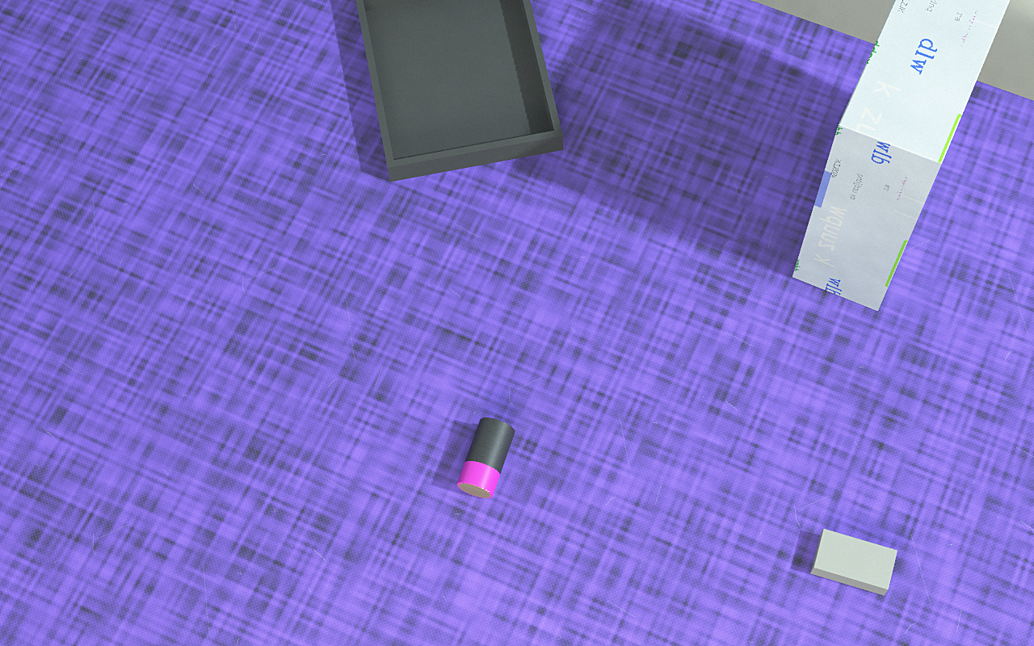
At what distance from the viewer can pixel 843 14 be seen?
4.712 ft

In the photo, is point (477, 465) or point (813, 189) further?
point (813, 189)

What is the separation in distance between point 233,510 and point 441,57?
0.39m

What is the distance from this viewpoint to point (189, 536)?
1.11 meters

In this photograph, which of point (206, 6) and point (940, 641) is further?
point (206, 6)

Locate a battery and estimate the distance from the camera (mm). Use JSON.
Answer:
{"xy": [485, 458], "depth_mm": 1102}

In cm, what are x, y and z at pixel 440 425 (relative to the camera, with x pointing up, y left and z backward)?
(-7.2, 5.4, -114.0)

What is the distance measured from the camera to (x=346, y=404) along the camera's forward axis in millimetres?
1148

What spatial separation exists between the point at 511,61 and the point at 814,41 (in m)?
0.24

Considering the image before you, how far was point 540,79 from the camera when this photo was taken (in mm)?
1238

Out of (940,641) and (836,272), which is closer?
(940,641)

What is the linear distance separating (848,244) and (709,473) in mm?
185

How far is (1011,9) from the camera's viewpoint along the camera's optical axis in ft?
4.38

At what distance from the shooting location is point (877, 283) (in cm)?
113.2

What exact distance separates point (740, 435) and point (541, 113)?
0.975 feet

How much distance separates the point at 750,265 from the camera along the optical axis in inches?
46.66

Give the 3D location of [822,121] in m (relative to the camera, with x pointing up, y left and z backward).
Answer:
(0.154, -0.234, -1.234)

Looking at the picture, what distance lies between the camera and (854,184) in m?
1.03
